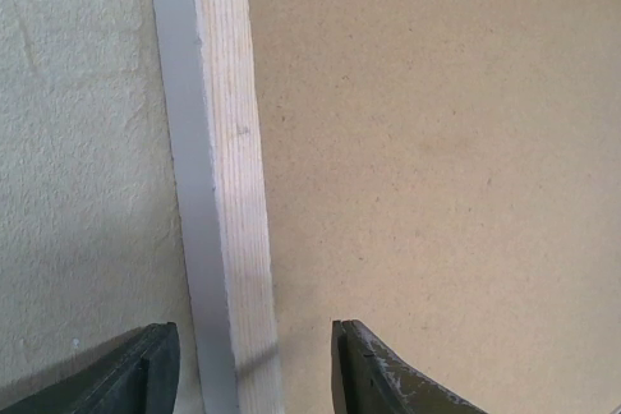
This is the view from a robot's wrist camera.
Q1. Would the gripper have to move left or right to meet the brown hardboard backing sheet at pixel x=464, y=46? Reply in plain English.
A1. Measured against the claw, the brown hardboard backing sheet at pixel x=464, y=46 lies right.

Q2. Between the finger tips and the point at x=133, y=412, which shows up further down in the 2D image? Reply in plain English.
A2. The point at x=133, y=412 is further down in the 2D image.

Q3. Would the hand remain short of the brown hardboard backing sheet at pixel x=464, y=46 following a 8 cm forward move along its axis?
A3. yes

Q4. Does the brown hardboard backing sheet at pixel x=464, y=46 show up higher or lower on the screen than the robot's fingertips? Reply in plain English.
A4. In the camera image, the brown hardboard backing sheet at pixel x=464, y=46 appears higher than the robot's fingertips.

